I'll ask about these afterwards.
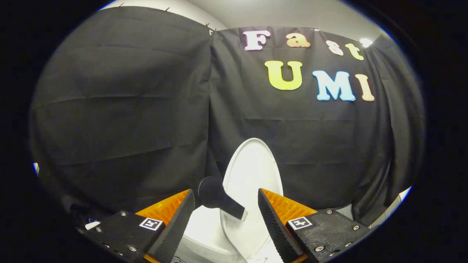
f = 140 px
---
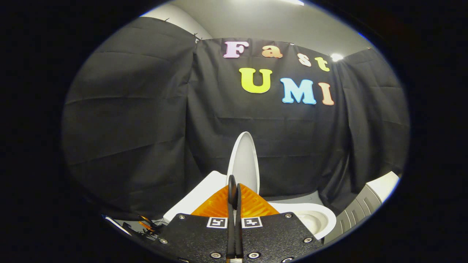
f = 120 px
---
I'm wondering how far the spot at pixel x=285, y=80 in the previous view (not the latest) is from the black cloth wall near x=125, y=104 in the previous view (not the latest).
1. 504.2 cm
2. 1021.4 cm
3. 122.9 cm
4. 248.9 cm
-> 3. 122.9 cm
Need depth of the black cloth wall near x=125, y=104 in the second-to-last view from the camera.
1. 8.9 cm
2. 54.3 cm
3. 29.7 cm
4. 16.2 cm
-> 2. 54.3 cm
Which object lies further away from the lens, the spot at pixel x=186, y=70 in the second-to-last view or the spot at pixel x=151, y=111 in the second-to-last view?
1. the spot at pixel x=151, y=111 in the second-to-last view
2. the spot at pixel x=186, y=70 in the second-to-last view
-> 2. the spot at pixel x=186, y=70 in the second-to-last view
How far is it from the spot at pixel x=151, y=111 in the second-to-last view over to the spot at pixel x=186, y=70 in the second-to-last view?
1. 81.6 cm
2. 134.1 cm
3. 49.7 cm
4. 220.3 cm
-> 3. 49.7 cm
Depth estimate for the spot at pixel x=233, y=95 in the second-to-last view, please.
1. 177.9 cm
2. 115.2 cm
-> 2. 115.2 cm
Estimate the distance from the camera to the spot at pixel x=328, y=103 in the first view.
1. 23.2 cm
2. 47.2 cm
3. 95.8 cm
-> 3. 95.8 cm
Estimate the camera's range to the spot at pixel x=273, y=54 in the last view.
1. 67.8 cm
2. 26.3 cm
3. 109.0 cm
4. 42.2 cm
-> 3. 109.0 cm
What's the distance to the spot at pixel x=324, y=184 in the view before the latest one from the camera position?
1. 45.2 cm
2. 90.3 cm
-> 2. 90.3 cm
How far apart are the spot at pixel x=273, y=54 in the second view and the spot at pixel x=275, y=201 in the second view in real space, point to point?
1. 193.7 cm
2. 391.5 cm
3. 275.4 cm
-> 1. 193.7 cm
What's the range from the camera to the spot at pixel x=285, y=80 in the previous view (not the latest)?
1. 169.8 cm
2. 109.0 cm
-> 2. 109.0 cm
